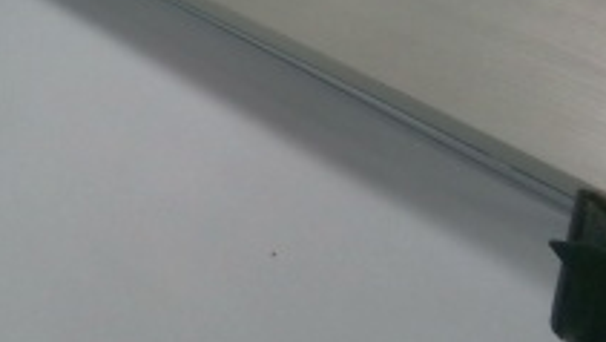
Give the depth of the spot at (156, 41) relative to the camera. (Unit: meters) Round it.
0.31

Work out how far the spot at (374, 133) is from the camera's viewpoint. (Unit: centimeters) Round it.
28

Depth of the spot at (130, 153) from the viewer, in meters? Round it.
0.26

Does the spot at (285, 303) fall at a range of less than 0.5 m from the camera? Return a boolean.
true

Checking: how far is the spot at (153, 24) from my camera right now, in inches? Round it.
13

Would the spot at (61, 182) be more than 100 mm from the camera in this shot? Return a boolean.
true

